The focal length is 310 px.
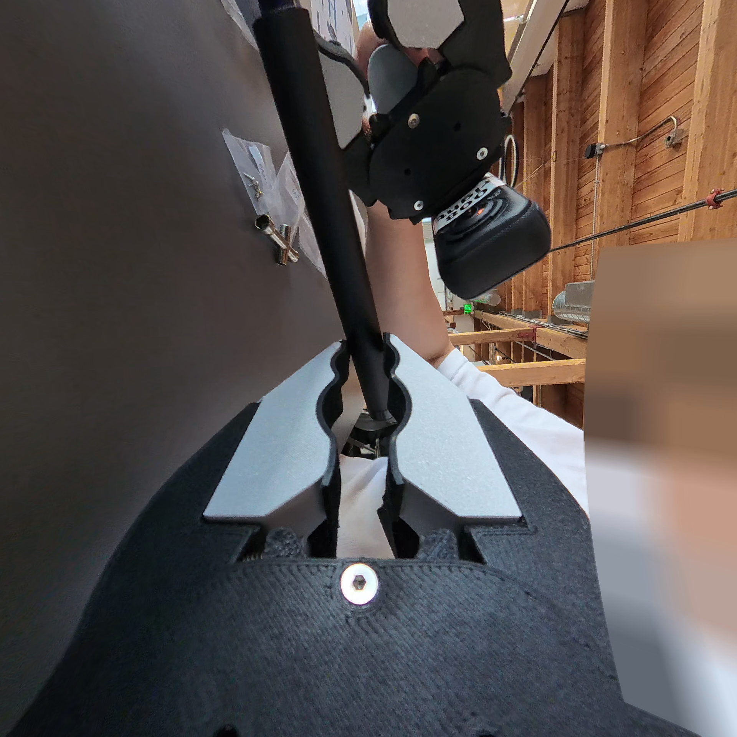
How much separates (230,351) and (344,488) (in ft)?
0.522

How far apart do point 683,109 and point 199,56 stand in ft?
13.749

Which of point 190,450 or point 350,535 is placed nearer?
point 190,450

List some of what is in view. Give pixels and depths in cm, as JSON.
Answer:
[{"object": "long black cylindrical screwdriver handle", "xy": [319, 191], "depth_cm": 10.5}, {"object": "grey tabletop", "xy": [119, 279], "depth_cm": 9.6}, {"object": "silver cross-shaped socket wrench", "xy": [278, 242], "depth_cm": 19.7}]

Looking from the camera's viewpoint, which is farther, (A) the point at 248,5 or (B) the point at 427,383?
(A) the point at 248,5

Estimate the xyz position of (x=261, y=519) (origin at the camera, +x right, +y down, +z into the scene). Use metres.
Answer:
(-0.022, 0.031, 0.064)

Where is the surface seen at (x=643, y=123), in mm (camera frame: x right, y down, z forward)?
(2712, -2417, 3054)

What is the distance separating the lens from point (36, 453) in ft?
0.238

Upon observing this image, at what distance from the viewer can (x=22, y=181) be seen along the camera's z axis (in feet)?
0.240

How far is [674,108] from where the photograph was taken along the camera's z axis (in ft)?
8.807

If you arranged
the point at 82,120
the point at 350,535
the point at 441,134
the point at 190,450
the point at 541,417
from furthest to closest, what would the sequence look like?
1. the point at 541,417
2. the point at 350,535
3. the point at 441,134
4. the point at 190,450
5. the point at 82,120

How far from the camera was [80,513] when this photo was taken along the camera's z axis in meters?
0.081

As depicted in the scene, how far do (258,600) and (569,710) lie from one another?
0.044m

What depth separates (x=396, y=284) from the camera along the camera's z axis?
31.1 centimetres

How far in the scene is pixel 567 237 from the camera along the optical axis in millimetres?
4462

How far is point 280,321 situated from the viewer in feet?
0.674

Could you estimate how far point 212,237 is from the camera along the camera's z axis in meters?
0.141

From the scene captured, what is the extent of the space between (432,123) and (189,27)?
0.374ft
